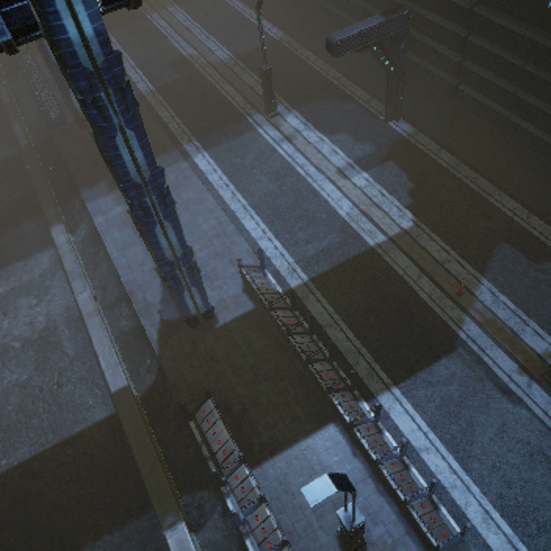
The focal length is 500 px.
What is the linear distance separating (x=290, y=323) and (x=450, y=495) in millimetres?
6885

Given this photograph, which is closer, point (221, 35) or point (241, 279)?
point (241, 279)

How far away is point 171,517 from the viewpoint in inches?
553

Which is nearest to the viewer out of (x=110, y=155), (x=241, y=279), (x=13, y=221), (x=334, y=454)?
(x=110, y=155)

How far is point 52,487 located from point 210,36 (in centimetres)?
2676

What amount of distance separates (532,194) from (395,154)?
19.4 feet

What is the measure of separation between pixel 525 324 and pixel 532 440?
12.8 feet

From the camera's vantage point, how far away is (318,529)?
13.1 metres

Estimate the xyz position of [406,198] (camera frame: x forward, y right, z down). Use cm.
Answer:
(2055, 525, -308)

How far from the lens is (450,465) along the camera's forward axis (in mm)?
13786

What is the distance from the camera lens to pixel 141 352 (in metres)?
18.1

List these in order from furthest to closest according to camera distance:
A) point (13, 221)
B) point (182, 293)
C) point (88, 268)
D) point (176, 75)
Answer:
point (176, 75) > point (13, 221) > point (88, 268) > point (182, 293)

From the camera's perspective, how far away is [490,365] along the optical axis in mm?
15536

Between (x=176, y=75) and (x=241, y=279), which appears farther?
(x=176, y=75)

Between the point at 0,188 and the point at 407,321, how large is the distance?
21.9m

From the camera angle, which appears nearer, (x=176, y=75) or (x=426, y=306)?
(x=426, y=306)

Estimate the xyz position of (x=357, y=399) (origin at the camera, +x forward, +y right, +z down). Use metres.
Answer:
(15.13, 2.47, 3.81)

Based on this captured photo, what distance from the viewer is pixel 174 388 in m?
16.3

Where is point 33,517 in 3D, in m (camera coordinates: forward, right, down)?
(15.19, -7.59, 7.60)

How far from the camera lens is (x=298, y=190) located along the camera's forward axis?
21.6 metres

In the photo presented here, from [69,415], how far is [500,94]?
61.9 feet

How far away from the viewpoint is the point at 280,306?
17.3m

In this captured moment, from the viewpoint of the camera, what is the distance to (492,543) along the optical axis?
41.0 ft
